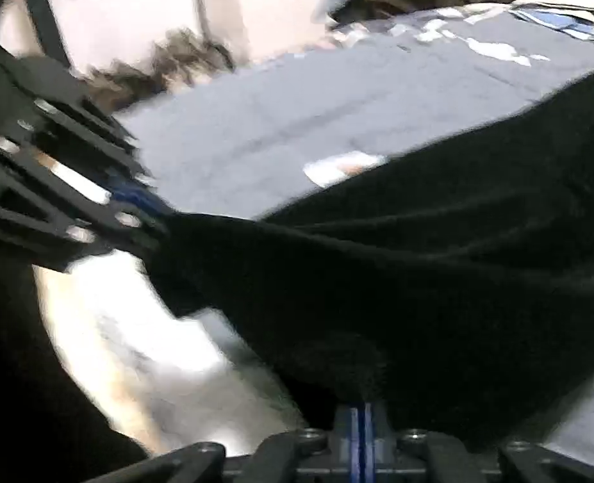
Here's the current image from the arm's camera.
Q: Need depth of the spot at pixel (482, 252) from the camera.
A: 27.4 centimetres
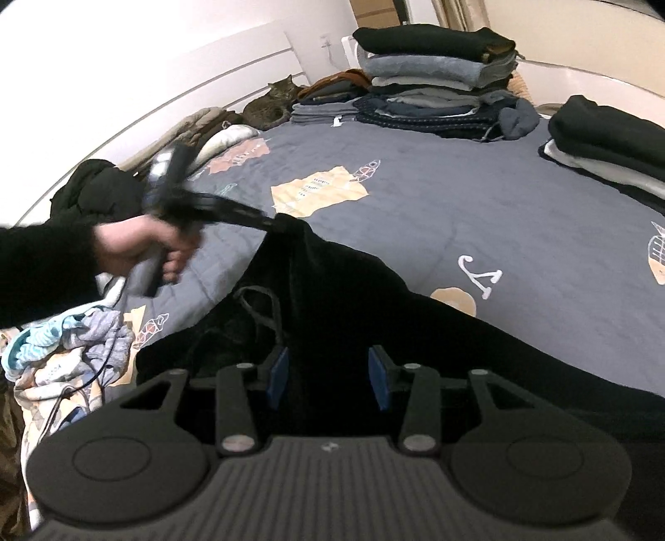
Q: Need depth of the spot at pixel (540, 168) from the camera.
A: 47.2 centimetres
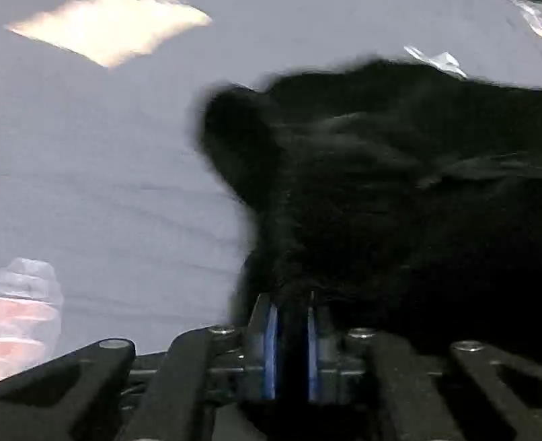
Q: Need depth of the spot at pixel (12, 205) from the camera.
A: 34.4 centimetres
